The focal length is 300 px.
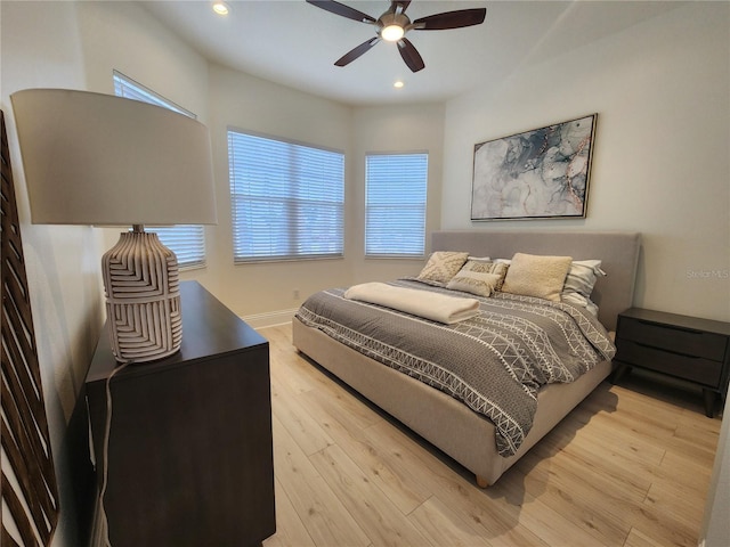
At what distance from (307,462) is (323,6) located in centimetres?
262

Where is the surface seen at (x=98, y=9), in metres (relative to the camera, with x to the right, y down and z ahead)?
(-1.78, -1.77, 2.00)

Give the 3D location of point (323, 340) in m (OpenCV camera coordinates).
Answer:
(-0.34, 0.54, 2.40)

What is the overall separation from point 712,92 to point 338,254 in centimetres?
368

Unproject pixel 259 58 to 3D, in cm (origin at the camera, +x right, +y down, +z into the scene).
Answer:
(-102, -208, 288)

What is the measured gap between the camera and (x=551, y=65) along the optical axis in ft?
9.45

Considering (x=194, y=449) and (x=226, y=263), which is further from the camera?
(x=226, y=263)

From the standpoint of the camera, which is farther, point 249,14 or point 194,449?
point 249,14

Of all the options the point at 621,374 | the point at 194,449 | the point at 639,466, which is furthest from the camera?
the point at 621,374

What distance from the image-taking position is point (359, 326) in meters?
2.09

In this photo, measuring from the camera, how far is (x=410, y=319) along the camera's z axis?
192 centimetres

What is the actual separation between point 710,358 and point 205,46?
460 cm

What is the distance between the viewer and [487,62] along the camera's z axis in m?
2.90

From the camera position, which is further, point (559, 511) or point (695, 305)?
point (695, 305)

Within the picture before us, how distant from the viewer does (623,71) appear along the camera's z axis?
247 centimetres

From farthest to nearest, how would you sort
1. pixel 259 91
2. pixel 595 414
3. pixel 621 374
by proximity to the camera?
pixel 259 91
pixel 621 374
pixel 595 414

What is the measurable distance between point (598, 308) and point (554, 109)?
1.92 metres

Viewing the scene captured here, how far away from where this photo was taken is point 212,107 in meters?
3.08

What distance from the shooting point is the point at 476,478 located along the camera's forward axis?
4.82 ft

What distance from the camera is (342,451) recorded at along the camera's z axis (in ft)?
5.42

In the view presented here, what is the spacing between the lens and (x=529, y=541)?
1.19m

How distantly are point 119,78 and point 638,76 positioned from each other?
158 inches

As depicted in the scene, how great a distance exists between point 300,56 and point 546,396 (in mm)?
3375
